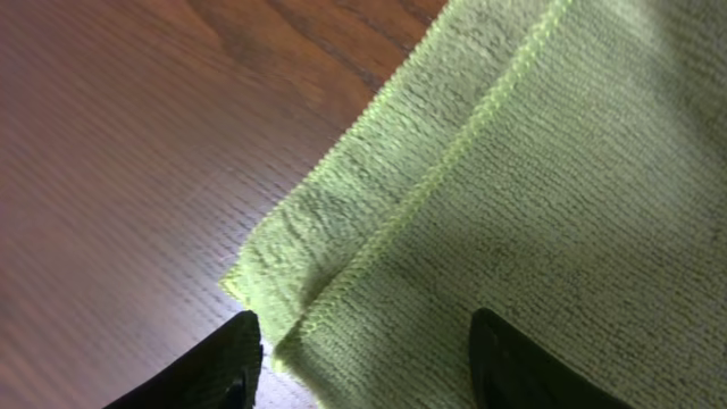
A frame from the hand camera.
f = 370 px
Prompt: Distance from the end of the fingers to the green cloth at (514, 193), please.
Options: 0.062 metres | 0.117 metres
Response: 0.062 metres

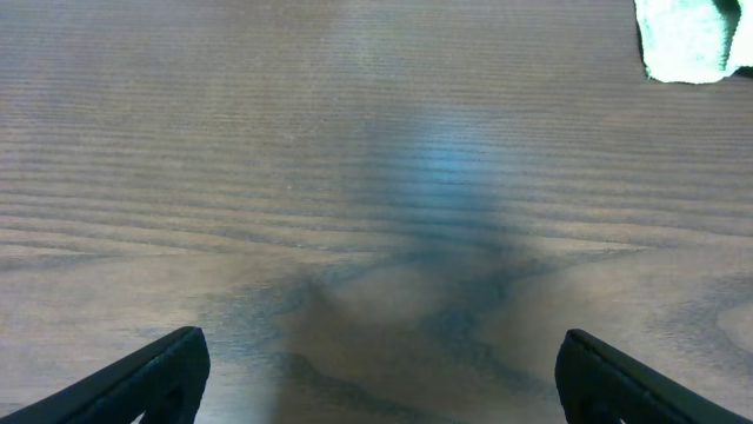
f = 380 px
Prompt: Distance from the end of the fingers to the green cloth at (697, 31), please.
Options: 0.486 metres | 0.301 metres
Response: 0.301 metres

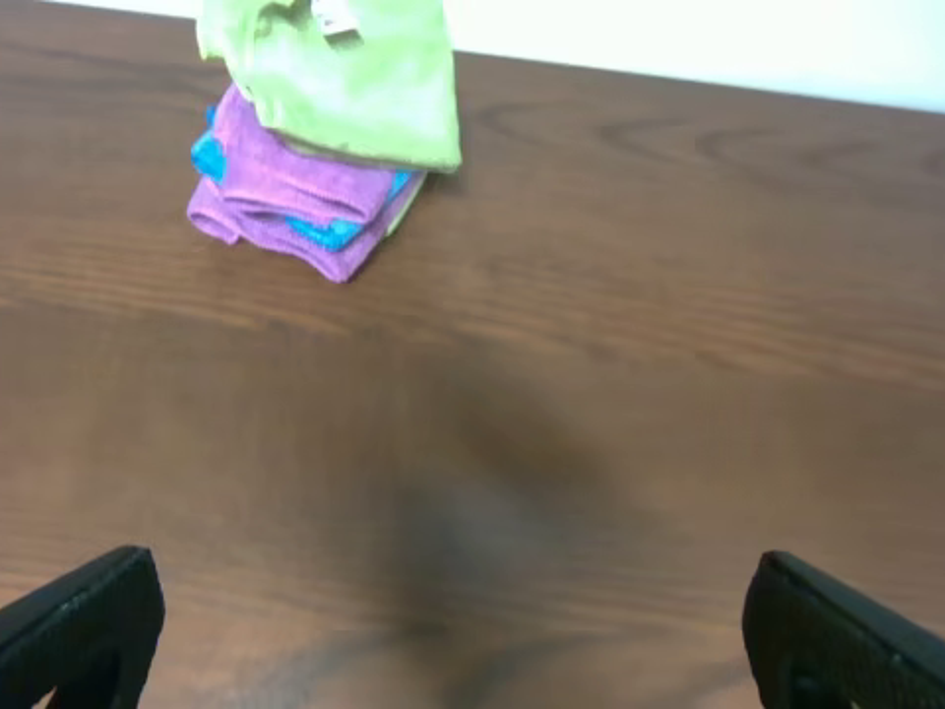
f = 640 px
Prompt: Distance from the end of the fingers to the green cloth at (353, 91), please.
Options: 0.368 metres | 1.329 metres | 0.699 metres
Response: 0.368 metres

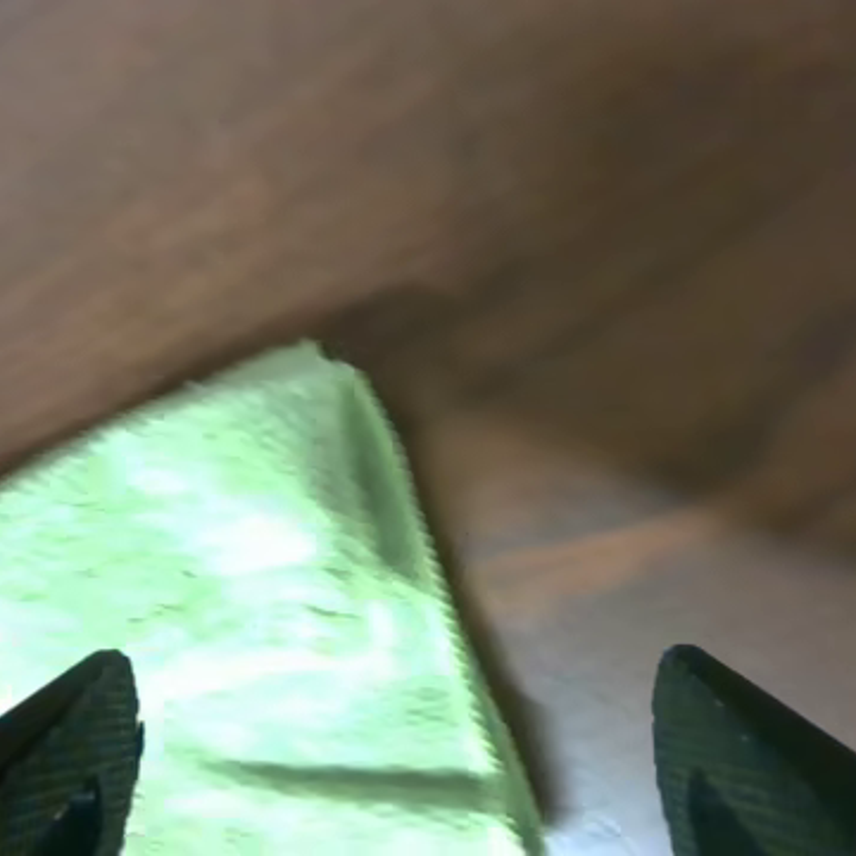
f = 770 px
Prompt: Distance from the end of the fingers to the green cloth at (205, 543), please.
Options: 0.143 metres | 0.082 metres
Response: 0.082 metres

